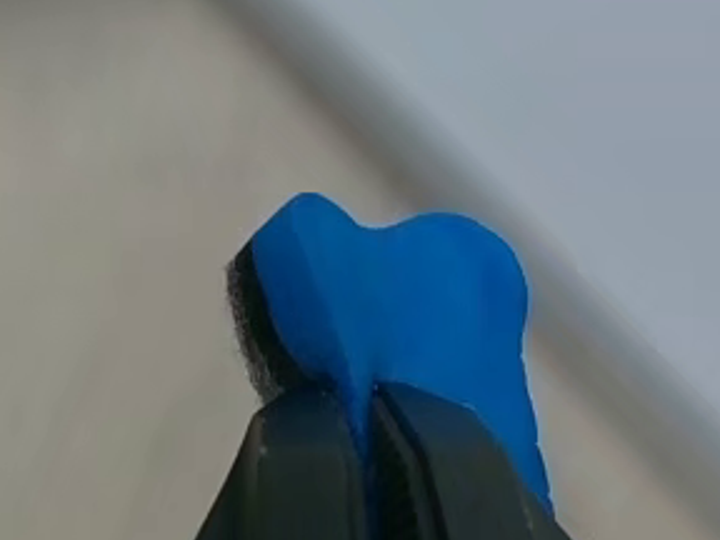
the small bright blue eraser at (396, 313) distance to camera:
0.11 m
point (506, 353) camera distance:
0.12 m
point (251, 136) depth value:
0.19 m
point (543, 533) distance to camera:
0.07 m
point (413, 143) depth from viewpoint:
0.20 m
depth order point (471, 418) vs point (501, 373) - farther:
Point (501, 373)
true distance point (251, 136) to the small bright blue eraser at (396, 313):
0.09 m
